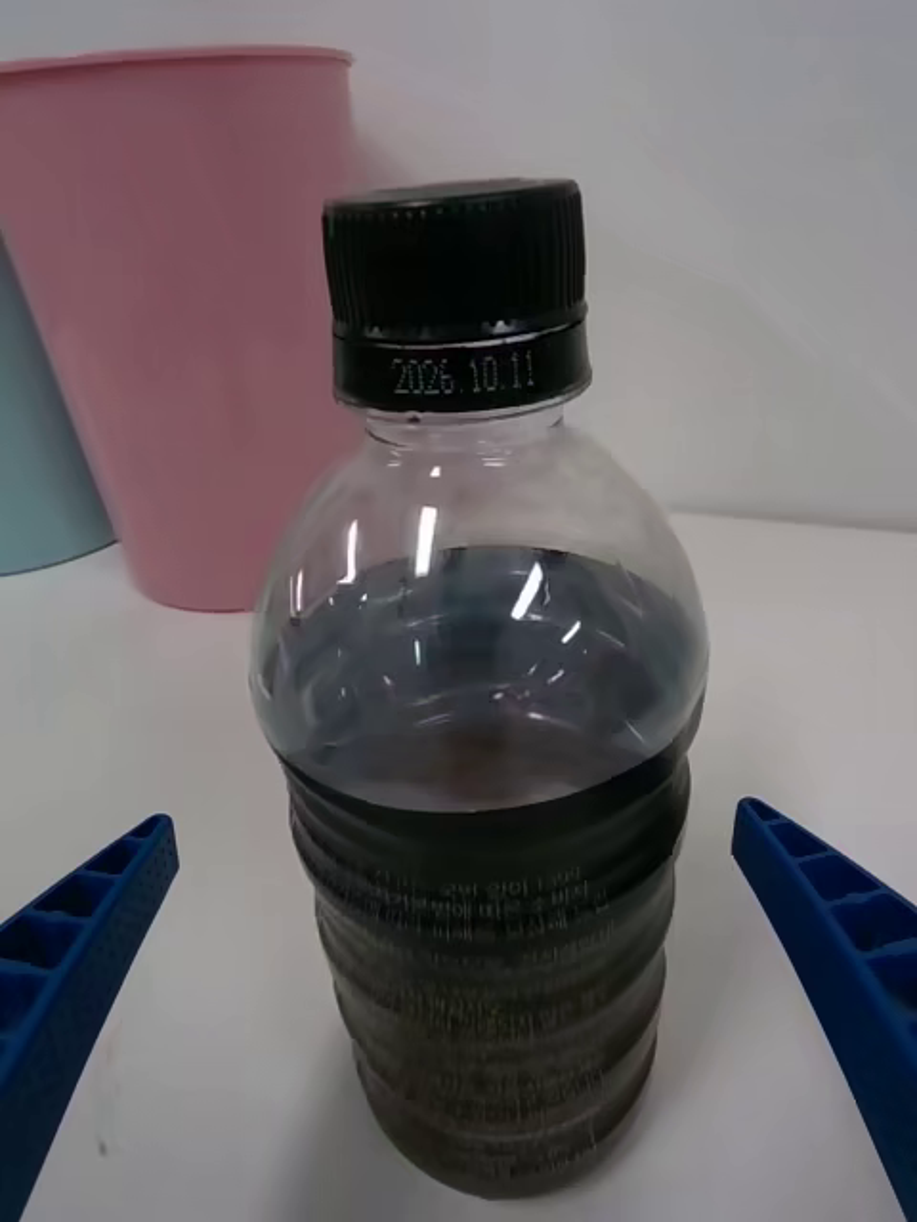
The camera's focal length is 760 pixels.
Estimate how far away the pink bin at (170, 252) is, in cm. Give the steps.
True size ~ 22.0 cm
Edge pixels: (175, 53), (179, 604)
Size in the image = sqrt((179 - 175)**2 + (604 - 53)**2) = 551 px
Distance = focal length * true size / size in the image = 760 * 22.0 / 551 = 30.3 cm
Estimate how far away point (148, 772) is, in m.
0.27
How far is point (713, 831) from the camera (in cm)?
22.9
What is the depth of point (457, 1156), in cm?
14.4
